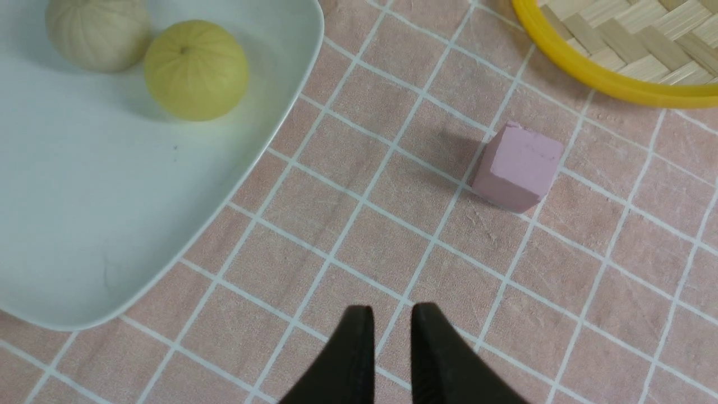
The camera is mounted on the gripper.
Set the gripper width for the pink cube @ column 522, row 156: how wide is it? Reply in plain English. A grasp on the pink cube @ column 522, row 156 requires a jaw opening of about 4.1 centimeters.
